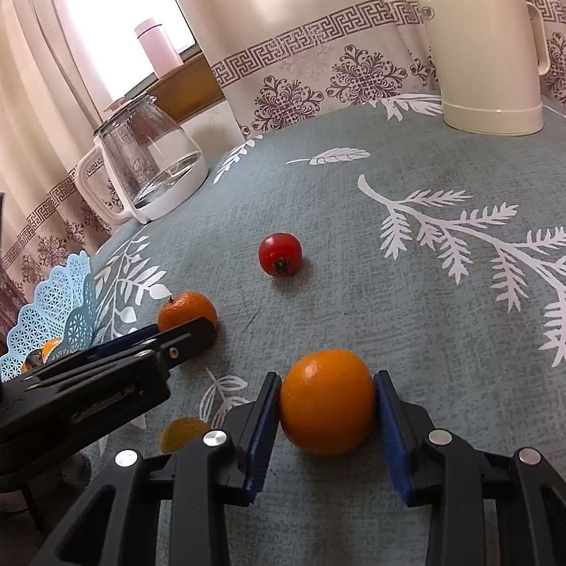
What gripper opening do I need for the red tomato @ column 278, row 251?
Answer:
2.8cm
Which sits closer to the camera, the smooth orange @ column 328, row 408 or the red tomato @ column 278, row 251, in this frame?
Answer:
The smooth orange
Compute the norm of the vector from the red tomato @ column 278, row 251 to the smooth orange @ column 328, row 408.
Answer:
11.6cm
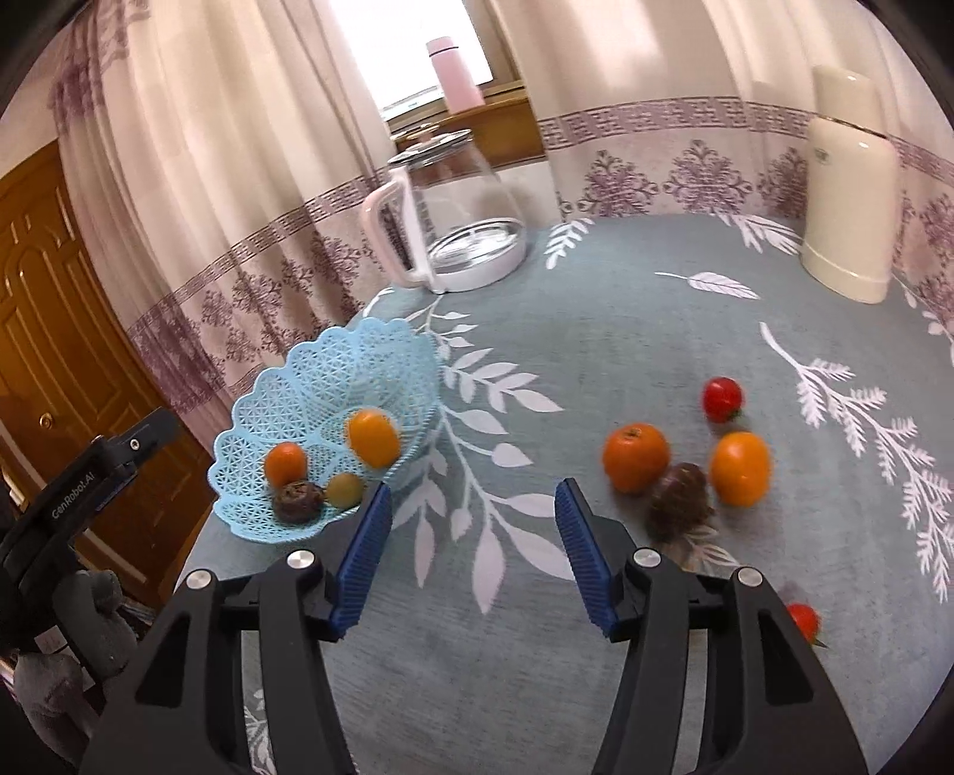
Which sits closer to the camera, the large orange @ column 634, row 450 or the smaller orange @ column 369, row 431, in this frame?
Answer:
The large orange
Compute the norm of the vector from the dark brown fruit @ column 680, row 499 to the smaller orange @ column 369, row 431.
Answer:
20.0cm
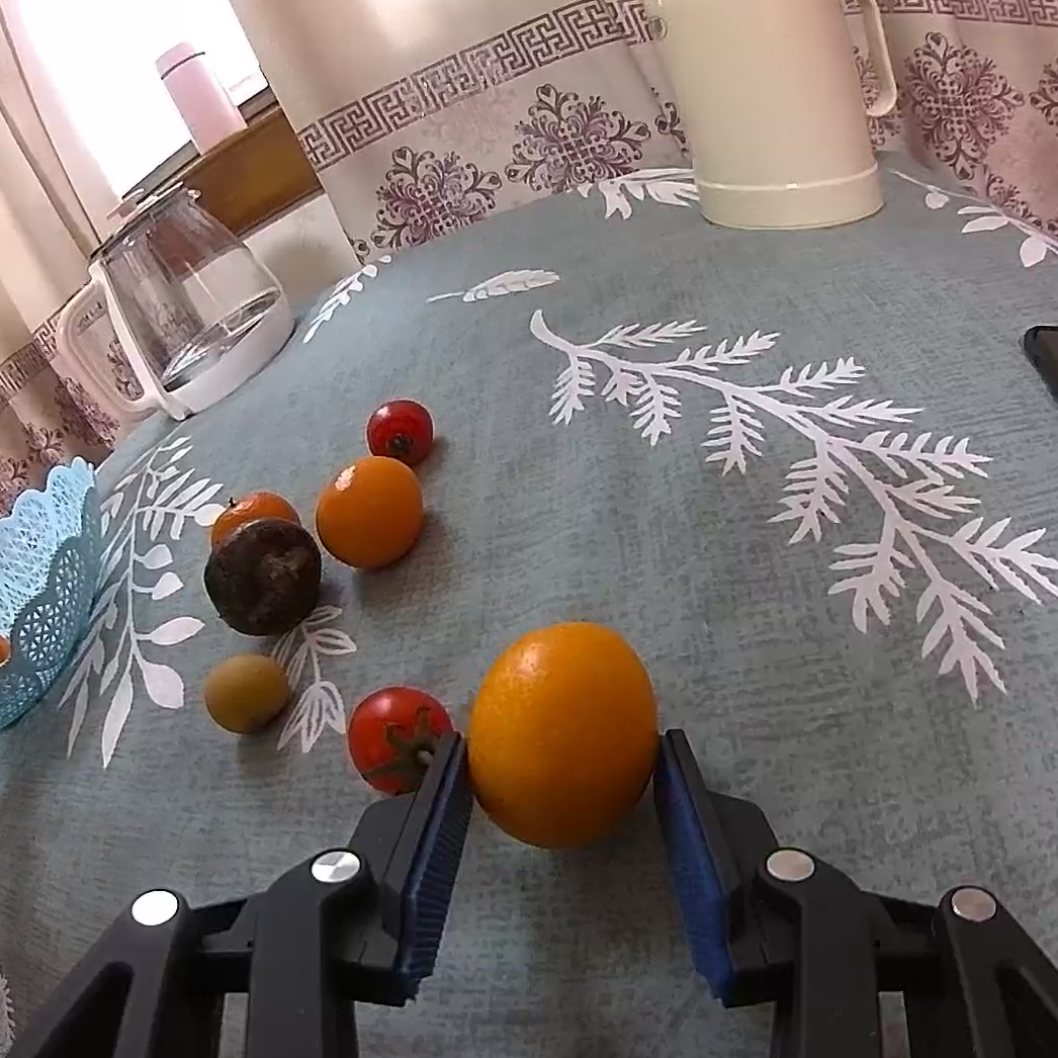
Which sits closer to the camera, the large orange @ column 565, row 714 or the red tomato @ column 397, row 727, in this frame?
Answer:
The large orange
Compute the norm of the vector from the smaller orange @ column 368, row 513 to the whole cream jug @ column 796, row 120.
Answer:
31.6cm
